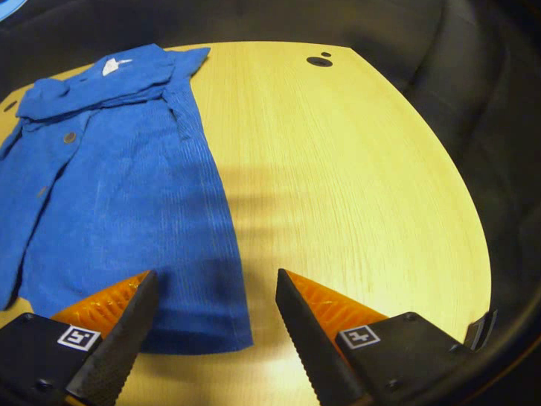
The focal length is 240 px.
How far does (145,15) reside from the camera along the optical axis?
330 mm

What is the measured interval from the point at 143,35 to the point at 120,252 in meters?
0.596

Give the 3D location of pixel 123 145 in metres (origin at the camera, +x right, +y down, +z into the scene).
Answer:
(-0.173, -0.077, 0.236)

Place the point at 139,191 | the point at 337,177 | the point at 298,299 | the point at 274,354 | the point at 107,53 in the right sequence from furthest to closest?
the point at 107,53 > the point at 337,177 > the point at 139,191 > the point at 274,354 > the point at 298,299

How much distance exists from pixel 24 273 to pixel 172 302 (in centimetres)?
17.0

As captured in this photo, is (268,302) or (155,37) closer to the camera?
(268,302)

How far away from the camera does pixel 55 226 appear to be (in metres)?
0.168

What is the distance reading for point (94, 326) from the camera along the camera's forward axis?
69 mm

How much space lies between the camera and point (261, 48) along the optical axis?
0.452 metres

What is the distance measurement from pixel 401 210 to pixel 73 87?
63.6 centimetres

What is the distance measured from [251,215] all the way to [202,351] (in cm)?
13.7

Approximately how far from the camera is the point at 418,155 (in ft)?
0.910

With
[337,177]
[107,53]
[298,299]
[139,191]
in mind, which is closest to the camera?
[298,299]

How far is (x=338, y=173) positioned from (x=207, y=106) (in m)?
0.203

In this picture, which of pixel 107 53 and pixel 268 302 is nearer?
pixel 268 302

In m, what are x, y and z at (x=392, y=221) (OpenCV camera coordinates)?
(0.126, 0.023, 0.220)

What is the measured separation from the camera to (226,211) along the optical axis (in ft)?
0.676

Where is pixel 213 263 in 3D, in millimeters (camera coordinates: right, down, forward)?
(-43, 55, 180)

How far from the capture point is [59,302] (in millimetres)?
128

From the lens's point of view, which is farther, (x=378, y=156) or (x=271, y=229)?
(x=378, y=156)

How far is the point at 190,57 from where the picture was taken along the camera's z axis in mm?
371

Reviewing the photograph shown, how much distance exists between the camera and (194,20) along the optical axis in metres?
0.385

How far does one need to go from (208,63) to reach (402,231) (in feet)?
1.508
